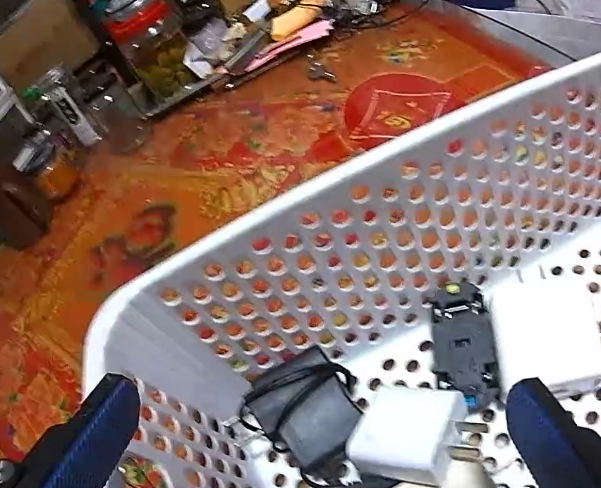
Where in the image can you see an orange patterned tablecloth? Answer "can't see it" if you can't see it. (208, 175)
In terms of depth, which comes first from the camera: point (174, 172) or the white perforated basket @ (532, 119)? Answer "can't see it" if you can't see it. the white perforated basket @ (532, 119)
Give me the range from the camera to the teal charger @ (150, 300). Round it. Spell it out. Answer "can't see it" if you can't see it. can't see it
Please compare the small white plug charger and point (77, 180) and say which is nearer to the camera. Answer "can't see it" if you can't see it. the small white plug charger
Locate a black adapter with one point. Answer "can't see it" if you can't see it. (303, 412)
